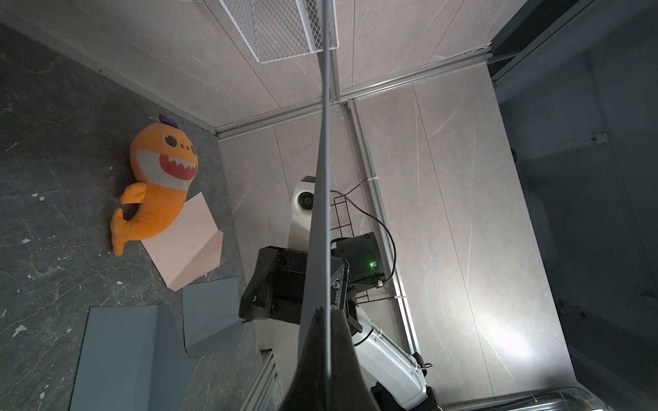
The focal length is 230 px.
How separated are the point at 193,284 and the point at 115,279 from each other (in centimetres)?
16.9

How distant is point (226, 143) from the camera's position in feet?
2.778

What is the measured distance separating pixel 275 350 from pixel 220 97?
796mm

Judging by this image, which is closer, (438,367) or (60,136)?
(60,136)

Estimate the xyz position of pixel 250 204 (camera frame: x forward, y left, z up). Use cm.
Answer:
(83.4, 28.4, -2.6)

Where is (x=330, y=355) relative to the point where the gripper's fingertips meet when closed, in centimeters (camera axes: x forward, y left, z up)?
(-2.6, -0.1, 0.5)

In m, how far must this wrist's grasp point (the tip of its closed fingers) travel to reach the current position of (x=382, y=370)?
0.353

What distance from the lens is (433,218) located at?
764 millimetres

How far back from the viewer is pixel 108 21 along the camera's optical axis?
36.1 cm

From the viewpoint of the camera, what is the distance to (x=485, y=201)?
74.5cm

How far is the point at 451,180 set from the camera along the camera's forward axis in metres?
0.762

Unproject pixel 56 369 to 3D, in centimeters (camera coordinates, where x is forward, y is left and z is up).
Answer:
(26.6, 31.5, -18.8)

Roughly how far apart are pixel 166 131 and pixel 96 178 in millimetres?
126

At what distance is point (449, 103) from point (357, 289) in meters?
0.704

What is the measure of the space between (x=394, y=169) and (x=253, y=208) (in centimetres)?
51.4

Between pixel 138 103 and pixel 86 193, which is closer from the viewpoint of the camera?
pixel 86 193

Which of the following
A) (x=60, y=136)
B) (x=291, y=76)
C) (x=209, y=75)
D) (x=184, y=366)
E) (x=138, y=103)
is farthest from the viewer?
(x=291, y=76)

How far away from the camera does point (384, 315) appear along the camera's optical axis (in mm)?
768

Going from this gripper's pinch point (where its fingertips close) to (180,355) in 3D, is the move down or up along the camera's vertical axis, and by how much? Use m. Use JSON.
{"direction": "down", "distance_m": 0.231}

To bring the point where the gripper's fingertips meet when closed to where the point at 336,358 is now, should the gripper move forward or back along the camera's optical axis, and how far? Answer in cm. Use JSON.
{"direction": "back", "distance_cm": 2.6}

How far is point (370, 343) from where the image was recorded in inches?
13.97

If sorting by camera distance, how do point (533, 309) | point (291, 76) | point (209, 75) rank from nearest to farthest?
point (209, 75) < point (291, 76) < point (533, 309)

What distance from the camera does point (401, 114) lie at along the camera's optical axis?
0.790 m

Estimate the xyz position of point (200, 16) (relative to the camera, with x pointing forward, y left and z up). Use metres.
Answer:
(0.393, 0.218, 0.289)

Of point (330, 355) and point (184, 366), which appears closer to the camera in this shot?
point (330, 355)

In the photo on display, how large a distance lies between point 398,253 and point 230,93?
68.9cm

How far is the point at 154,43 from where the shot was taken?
41.9 cm
